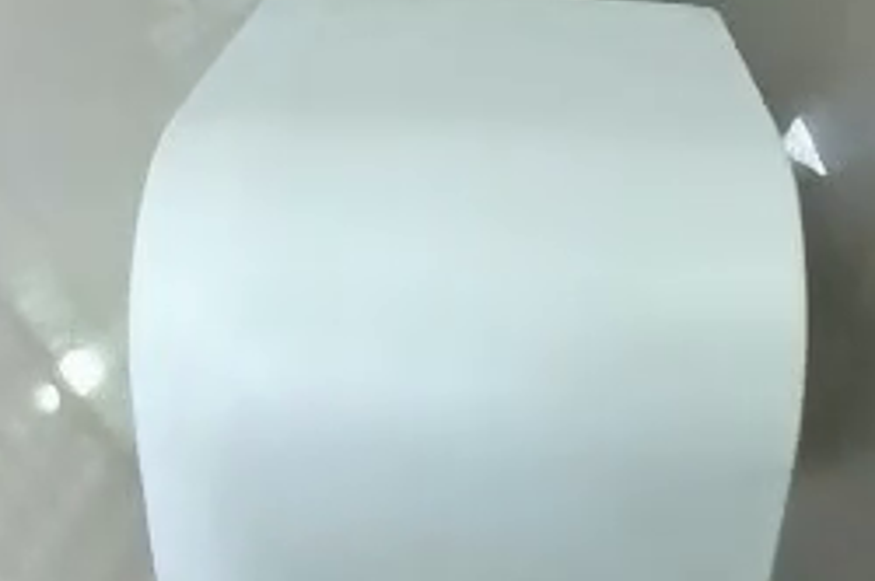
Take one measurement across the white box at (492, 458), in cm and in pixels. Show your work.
Real size ≈ 4.2 cm
Edges: (138, 458), (792, 458)
Apparent size = 792 − 138 = 654 px
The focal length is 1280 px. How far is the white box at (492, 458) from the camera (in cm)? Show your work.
Depth = focal length × real size / apparent size = 1280 × 4.2 / 654 = 8.2 cm
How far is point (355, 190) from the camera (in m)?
0.081
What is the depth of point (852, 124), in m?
0.147
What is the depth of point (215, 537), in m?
0.081
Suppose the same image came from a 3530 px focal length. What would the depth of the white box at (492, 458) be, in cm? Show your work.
Depth = focal length × real size / apparent size = 3530 × 4.2 / 654 = 22.7 cm
